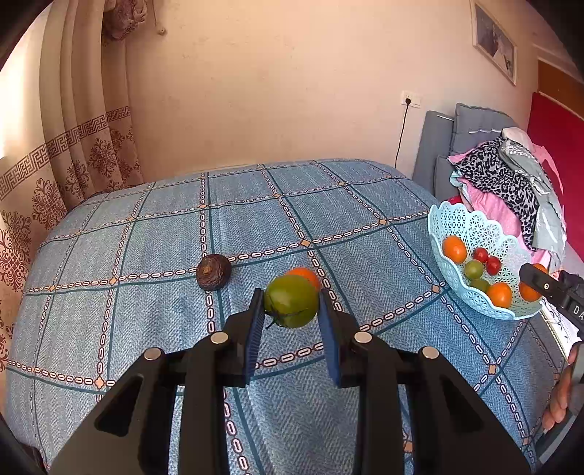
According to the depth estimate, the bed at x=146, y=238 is 274 mm from the camera.
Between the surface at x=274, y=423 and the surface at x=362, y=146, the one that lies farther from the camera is the surface at x=362, y=146.
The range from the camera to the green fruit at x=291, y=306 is 109 mm.
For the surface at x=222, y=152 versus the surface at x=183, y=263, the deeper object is the surface at x=222, y=152.
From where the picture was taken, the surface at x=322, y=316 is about 104 mm away.
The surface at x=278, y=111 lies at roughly 966 mm from the camera.
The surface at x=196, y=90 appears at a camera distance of 786 mm.
